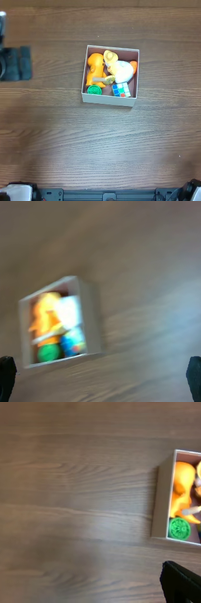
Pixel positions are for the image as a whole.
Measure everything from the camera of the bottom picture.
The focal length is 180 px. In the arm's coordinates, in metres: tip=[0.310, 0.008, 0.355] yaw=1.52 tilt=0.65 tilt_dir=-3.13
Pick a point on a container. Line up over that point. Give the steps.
Container: at (163, 497)
Spot straight below the gripper: (80, 543)
Offset right in the image ≈ 0.186 m
Offset up in the image ≈ 0.105 m
Image right, in the arm's axes = (cos(yaw), sin(yaw)) = (cos(1.52), sin(1.52)) = (0.051, 0.999)
Image up, in the arm's axes = (-sin(yaw), cos(yaw)) = (-0.999, 0.051)
Move = offset right × image right + offset up × image up = 0.186 × (0.051, 0.999) + 0.105 × (-0.999, 0.051) = (-0.095, 0.191) m
New position = tip + move = (0.310, 0.008) + (-0.095, 0.191) = (0.215, 0.199) m
Length of the move = √((-0.095)² + 0.191²) = 0.213 m
Lined up to begin with (within 0.02 m)? 0.213 ≥ 0.02, so no
